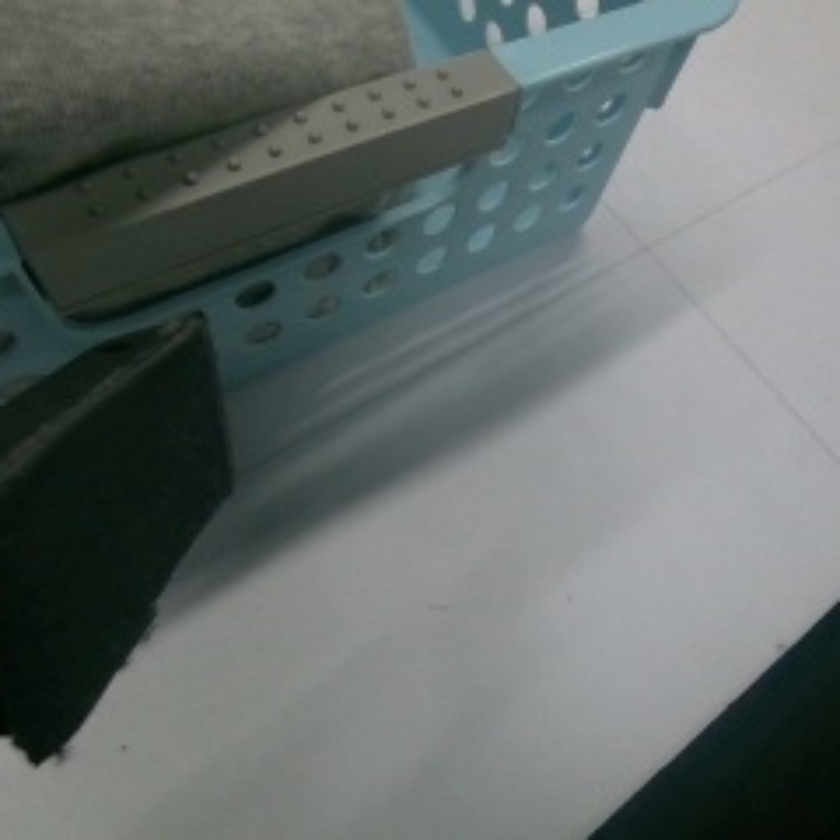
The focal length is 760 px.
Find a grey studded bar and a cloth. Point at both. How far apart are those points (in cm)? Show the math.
Grey studded bar: at (271, 180), depth ~ 11.0 cm
Cloth: at (43, 71), depth ~ 9.2 cm
Difference across the image ~ 2.3 cm
Depth difference = 11.0 - 9.2 = 1.8 cm
Straight-line distance = sqrt(difference across the image**2 + depth difference**2) = sqrt(2.3**2 + 1.8**2) = 2.9 cm
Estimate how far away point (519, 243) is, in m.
0.21
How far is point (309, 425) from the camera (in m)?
0.18
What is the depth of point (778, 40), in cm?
28.4
